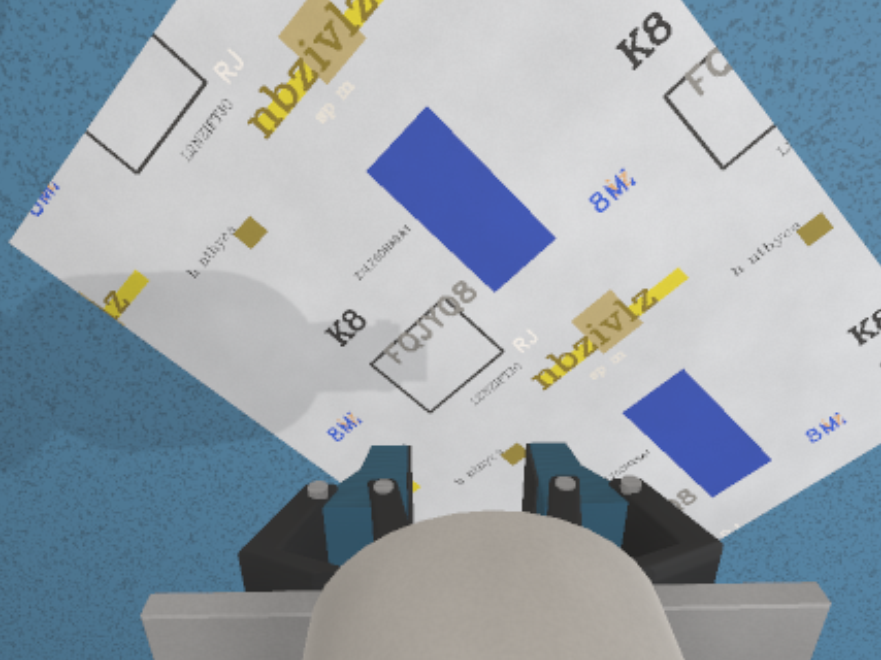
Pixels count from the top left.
Relative to the TCP, is the surface at column 209, row 199 off to the right?
A. Yes
B. No
B

does the gripper need to shift left to line up with the surface at column 879, row 590
A. Yes
B. No
B

What side-to-side motion aligns the claw with the sheet of paper at pixel column 483, row 225, in inches?
right by 0.4 inches

From fingertips to the surface at column 184, row 543, what's the distance?
A. 2.7 inches
B. 7.2 inches
C. 11.8 inches
D. 4.4 inches
B

What is the depth value of the sheet of paper at pixel column 483, row 225?
A. 12.9 inches
B. 8.5 inches
B

